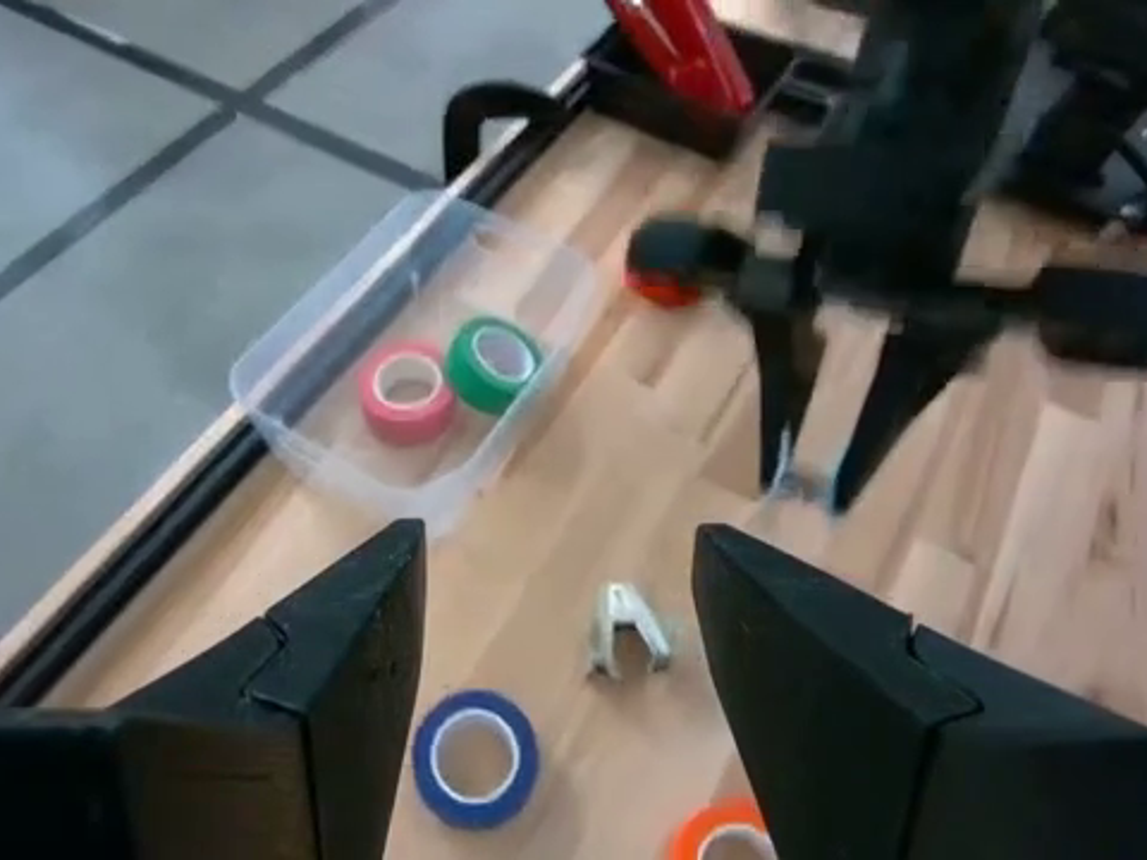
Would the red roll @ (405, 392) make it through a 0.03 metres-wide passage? nope
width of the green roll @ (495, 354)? 0.052 metres
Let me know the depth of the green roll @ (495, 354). 0.484 metres
